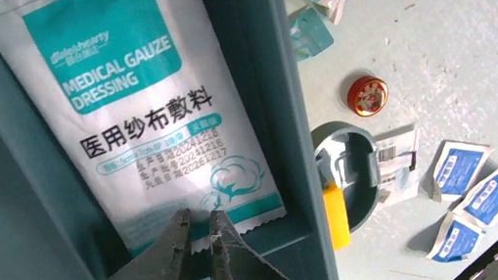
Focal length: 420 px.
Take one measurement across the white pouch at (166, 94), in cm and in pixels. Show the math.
Actual span ≈ 5.6 cm
Opposite edges: (57, 138), (228, 70)
Span in pixels = sqrt((228 - 57)^2 + (138 - 70)^2) = 184 px
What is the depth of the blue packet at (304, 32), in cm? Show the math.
Actual span ≈ 2.4 cm
Opposite edges: (295, 16), (317, 53)
Span in pixels = sqrt((317 - 295)^2 + (53 - 16)^2) = 43 px
Depth = focal length * actual span / span in pixels = 420 * 2.4 / 43 = 23.4 cm
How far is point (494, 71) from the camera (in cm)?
29.2
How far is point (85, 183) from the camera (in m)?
0.144
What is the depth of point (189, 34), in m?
0.121
